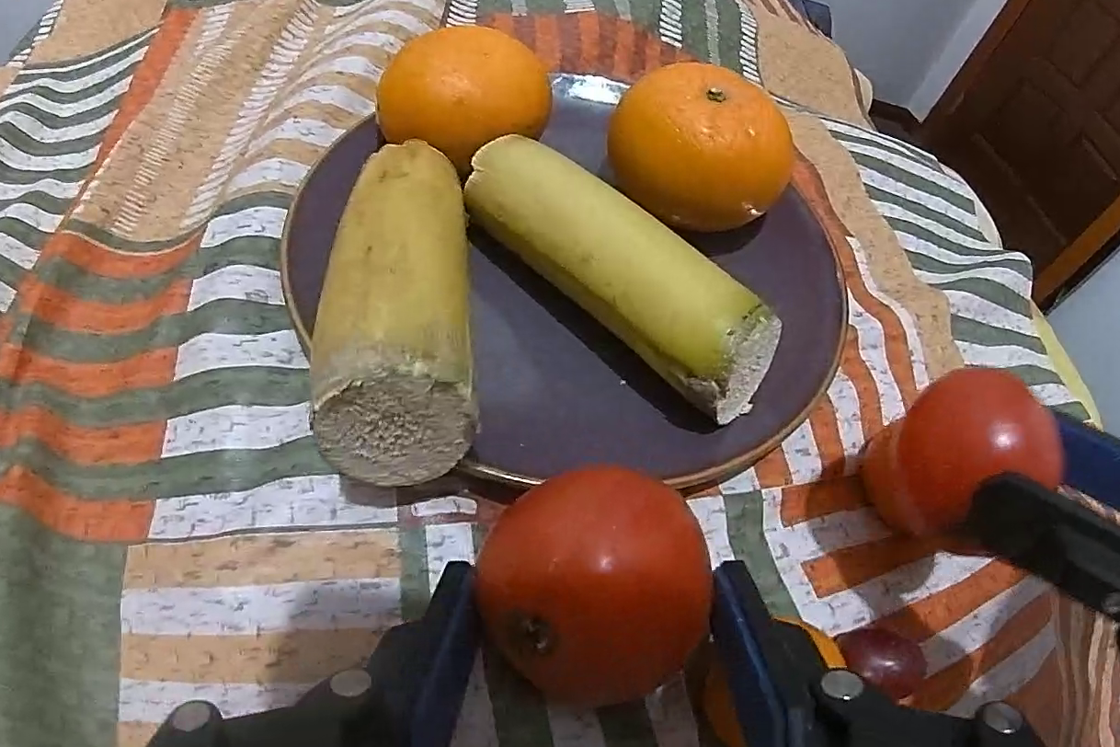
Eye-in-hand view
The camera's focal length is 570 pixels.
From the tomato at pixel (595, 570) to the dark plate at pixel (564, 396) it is 73 millimeters.
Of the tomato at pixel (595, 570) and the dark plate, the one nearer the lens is the tomato.
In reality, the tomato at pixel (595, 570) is 47 millimeters wide.
